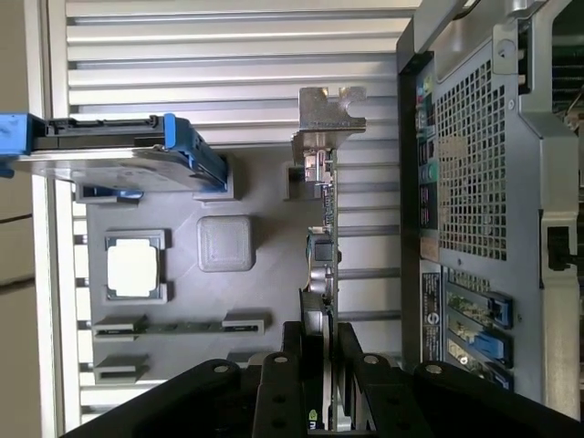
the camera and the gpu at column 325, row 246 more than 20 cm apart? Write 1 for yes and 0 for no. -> 0
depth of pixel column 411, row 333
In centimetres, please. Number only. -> 31.6
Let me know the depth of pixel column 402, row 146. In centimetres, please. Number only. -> 30.6
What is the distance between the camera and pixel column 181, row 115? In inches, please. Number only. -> 12.9
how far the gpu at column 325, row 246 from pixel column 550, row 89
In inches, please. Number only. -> 5.2
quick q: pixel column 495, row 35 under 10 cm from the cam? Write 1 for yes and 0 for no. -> 0
